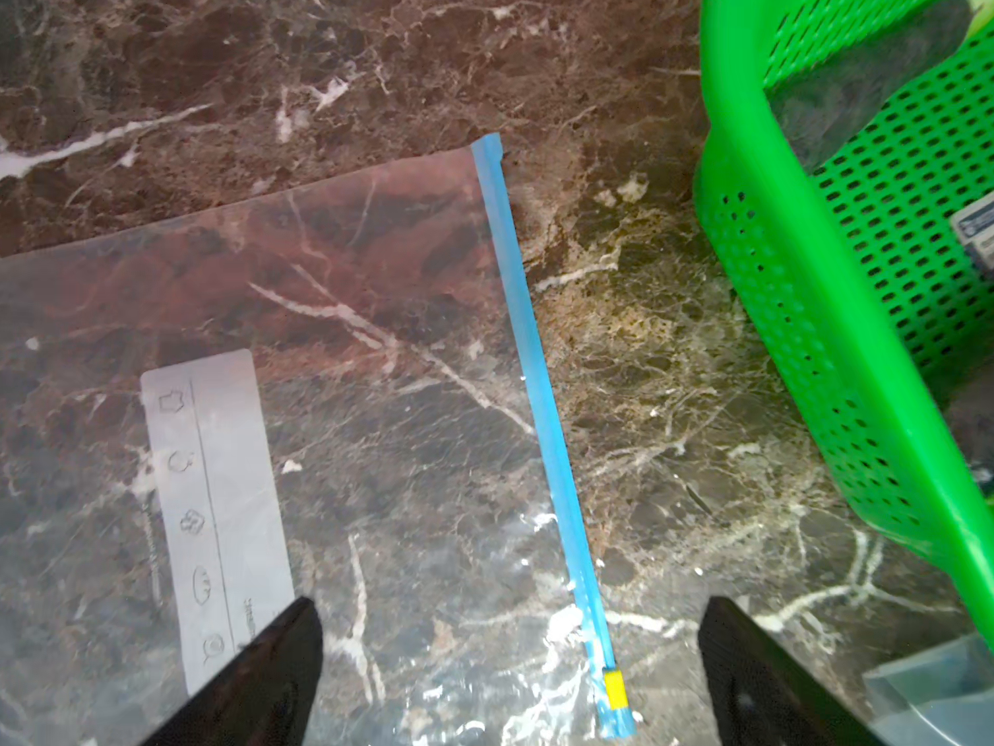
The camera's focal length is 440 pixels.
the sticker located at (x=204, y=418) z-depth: 8.2 in
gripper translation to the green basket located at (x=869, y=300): right: 3.6 in / up: 2.0 in / forward: 1.8 in
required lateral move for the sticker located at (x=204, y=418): left
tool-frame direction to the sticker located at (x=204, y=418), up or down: down
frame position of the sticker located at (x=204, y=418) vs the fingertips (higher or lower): higher
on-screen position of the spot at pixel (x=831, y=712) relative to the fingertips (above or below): below
